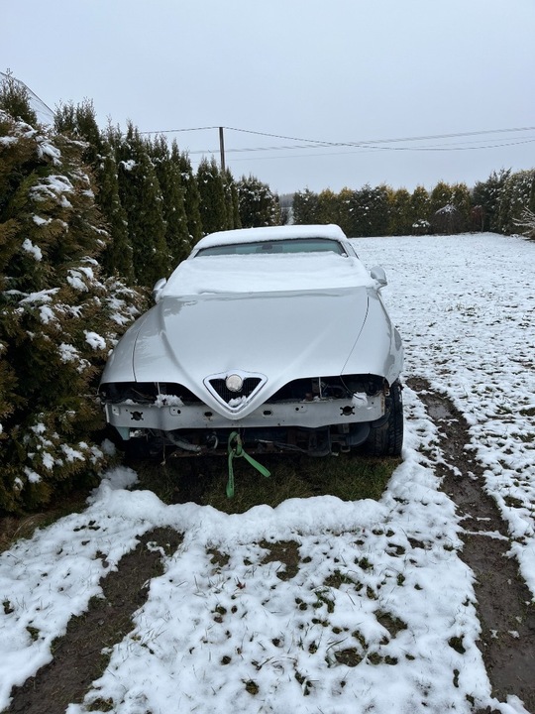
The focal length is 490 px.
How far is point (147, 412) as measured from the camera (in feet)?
9.52

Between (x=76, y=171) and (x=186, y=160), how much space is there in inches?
310

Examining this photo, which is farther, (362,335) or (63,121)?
(63,121)

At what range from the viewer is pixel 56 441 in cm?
290

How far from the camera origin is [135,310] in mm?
4203

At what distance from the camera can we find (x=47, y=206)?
9.46 feet

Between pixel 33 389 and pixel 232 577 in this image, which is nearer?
pixel 232 577

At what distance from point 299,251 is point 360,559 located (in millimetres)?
3051

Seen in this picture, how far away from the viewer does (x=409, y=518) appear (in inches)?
111

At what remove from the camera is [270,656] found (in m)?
1.93

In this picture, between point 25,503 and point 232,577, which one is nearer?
point 232,577

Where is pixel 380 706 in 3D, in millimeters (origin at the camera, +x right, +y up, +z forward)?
(394, -1212, 1717)

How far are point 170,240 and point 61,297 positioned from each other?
6165 mm

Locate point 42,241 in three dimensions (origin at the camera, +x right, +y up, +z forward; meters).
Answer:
(-1.34, 0.69, 2.95)

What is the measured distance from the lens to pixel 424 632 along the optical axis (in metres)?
2.03

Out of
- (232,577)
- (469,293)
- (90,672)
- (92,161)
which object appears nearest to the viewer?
(90,672)

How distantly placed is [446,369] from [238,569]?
385 cm

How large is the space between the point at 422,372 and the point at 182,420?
11.3 ft

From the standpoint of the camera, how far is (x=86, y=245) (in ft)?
11.4

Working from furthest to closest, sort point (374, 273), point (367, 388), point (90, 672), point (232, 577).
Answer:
point (374, 273) → point (367, 388) → point (232, 577) → point (90, 672)

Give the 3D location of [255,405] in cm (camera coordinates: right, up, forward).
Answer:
(-7, -26, 270)

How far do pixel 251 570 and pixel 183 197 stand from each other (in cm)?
879

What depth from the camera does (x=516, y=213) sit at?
24.5m
